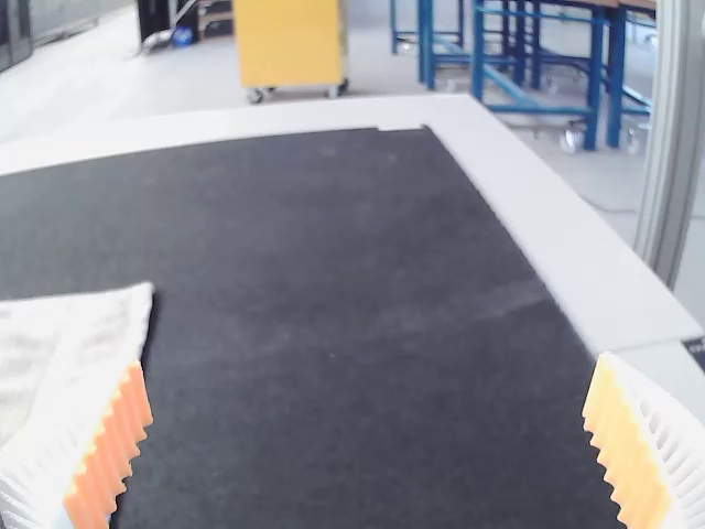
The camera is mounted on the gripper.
(1) Tell me how far into the scene the surface at (142,510) sits, measured from the camera. Roughly is fine.
Solution: 0.30 m.
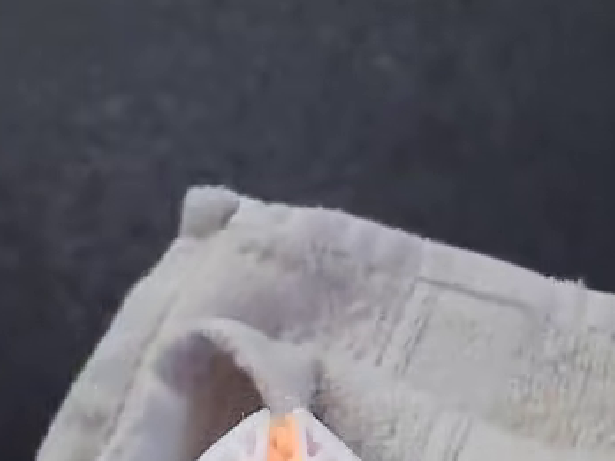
(2) Tell me how far into the scene the surface at (506,370) sits, measured from the camera. Roughly is fine.
Solution: 0.23 m.
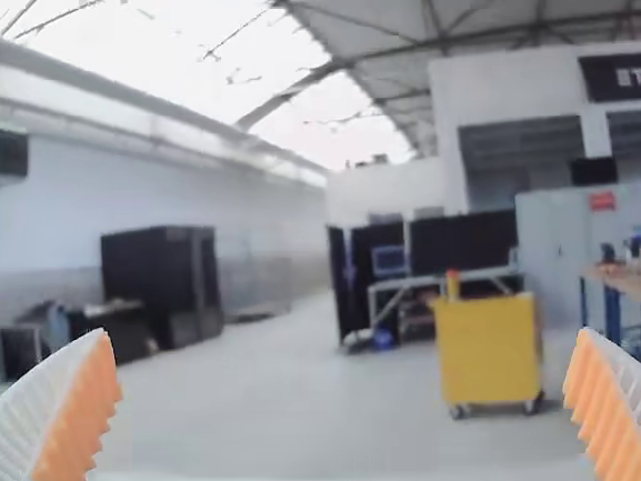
(3) Tell me how far into the scene the surface at (393,437) sits, measured from the camera. Roughly is fine.
Solution: 4.10 m.
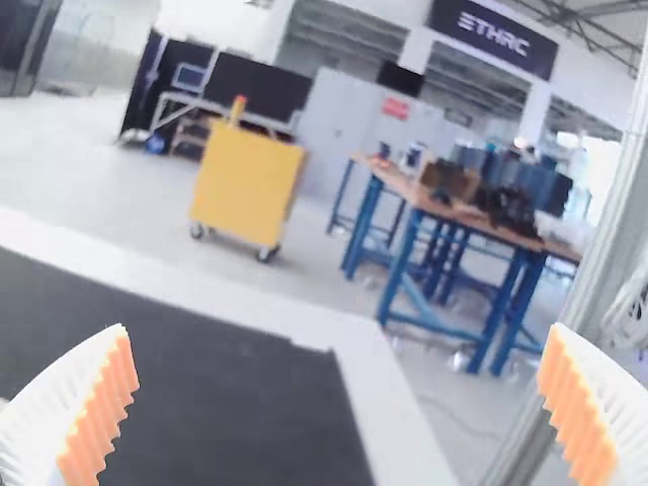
(4) Tell me how far into the scene the surface at (500,392) sits, measured from the camera. Roughly is fine.
Solution: 3.04 m.
